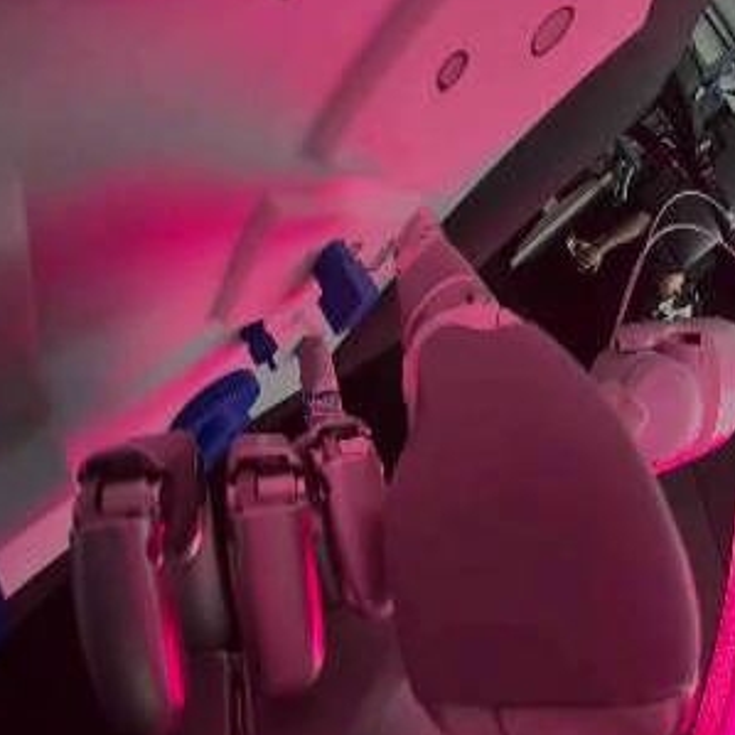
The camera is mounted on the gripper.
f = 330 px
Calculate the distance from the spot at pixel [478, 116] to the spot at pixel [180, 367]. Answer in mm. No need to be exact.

Around 155 millimetres

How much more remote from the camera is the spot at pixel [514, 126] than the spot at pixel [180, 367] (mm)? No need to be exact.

Around 23 millimetres

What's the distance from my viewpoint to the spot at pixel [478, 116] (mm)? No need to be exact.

Around 125 millimetres

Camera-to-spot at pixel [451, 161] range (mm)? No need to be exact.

Around 147 millimetres

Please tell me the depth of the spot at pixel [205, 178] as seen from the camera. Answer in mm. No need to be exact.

Around 76 millimetres

